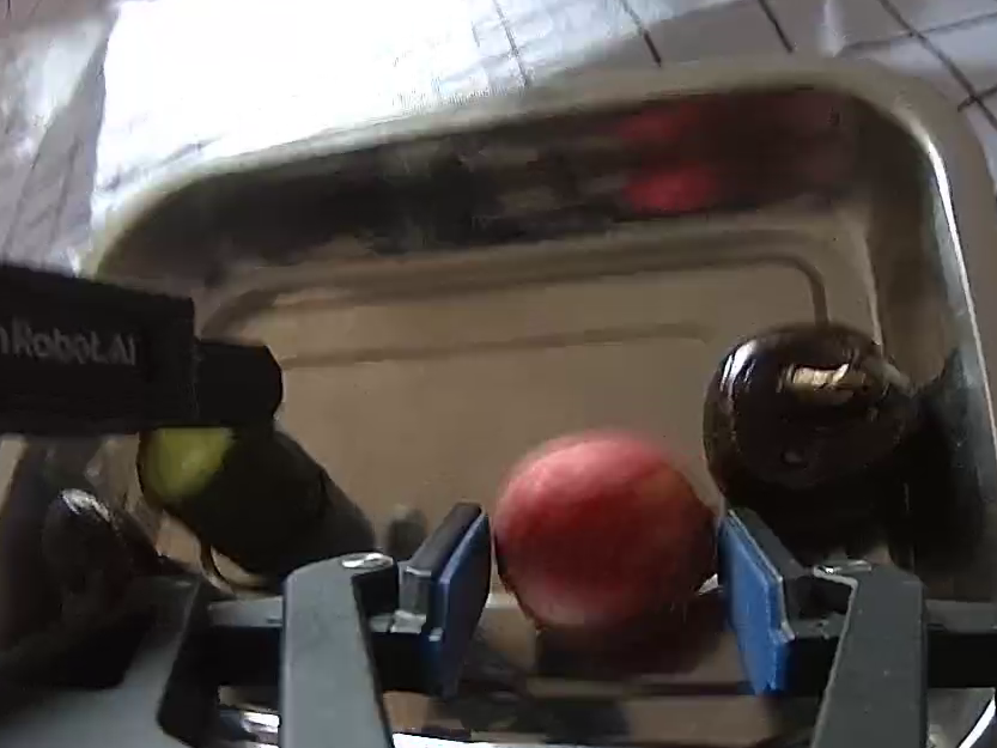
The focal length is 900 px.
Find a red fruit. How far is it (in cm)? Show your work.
Pixel: (603, 540)
Opposite edges: (511, 589), (690, 481)
Apparent span = sqrt((690 - 511)**2 + (589 - 481)**2) = 209 px
True span ~ 3.2 cm
Depth = focal length * true span / apparent span = 900 * 3.2 / 209 = 13.8 cm
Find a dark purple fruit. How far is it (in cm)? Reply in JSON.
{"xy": [807, 408], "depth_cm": 16.1}
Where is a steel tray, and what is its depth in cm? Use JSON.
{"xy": [968, 193], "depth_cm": 17.6}
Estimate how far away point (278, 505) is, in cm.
19.2
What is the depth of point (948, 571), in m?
0.150
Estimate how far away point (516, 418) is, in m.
0.212
